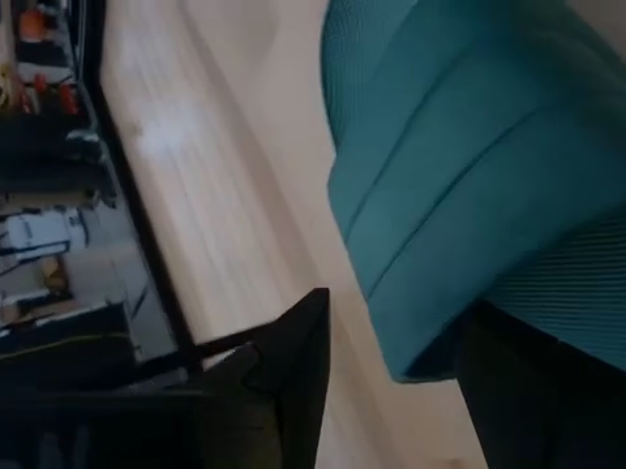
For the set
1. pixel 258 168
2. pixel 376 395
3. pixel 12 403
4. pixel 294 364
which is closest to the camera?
pixel 12 403

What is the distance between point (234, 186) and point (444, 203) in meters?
0.236

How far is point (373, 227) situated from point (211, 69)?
0.237m

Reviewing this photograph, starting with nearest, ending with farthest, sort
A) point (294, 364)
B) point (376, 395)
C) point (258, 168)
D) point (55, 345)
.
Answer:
point (294, 364) < point (376, 395) < point (258, 168) < point (55, 345)

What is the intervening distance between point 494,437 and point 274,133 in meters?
0.220

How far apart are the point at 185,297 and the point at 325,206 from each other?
279 millimetres

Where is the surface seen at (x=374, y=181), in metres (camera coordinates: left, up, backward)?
(-0.019, 0.016, -0.130)

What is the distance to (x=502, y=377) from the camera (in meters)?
0.073

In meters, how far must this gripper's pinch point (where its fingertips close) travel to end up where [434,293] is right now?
0.013

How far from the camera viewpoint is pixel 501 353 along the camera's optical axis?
0.239 feet

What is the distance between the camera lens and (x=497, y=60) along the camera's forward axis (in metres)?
0.097

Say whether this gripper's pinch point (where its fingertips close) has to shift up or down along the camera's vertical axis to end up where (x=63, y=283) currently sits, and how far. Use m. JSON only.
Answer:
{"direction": "down", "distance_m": 0.501}

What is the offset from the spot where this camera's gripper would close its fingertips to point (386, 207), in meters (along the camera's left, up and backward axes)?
(-0.002, 0.028, -0.017)

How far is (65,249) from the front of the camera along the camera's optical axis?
488.1 cm

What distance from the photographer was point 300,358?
0.226 ft

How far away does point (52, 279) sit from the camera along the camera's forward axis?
4.712 m

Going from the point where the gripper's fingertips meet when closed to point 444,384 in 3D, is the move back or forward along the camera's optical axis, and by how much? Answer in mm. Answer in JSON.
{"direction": "forward", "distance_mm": 82}

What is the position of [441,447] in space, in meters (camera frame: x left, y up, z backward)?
(-0.063, -0.104, -0.198)

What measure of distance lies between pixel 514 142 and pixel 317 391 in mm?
70

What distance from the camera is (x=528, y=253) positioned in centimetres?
8.9

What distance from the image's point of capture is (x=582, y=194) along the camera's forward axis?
83mm

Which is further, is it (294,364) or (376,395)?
(376,395)

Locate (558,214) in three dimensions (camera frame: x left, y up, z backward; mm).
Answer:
(-52, 4, -85)

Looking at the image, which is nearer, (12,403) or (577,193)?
(12,403)

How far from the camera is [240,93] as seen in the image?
0.940ft

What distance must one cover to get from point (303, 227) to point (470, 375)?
0.586ft

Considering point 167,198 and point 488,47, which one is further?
point 167,198
